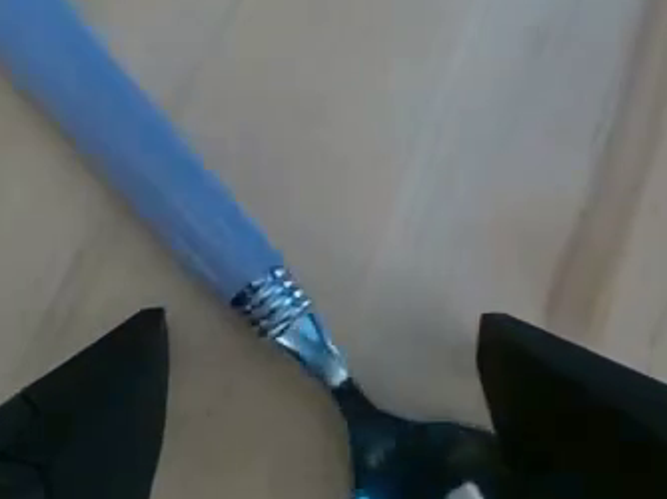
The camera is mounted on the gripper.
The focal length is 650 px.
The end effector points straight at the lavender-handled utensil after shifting 0.5 inches to the right and 0.6 inches down.
